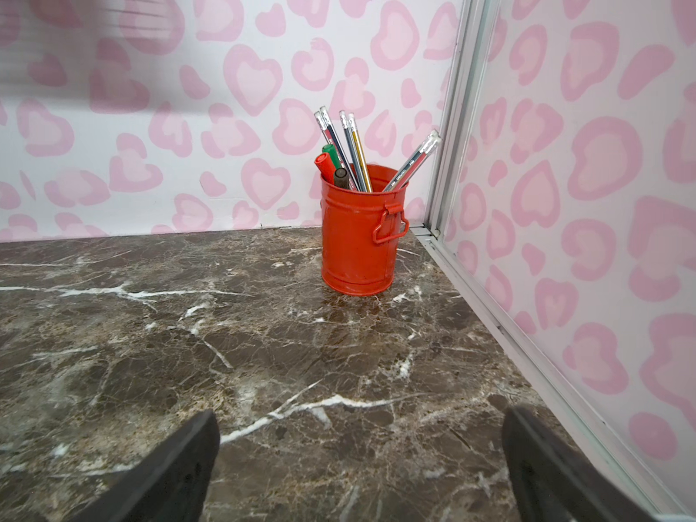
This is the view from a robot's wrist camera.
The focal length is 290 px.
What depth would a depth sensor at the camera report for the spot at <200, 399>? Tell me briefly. It's 8.9 inches away.
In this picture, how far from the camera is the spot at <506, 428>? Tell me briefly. Around 3.5 inches.
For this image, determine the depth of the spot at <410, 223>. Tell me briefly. It's about 21.1 inches away.
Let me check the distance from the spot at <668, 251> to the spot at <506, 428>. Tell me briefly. Somewhere around 10.2 inches.
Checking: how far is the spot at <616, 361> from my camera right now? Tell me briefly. 10.7 inches from the camera.
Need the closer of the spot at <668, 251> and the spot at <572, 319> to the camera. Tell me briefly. It looks like the spot at <668, 251> is nearer.
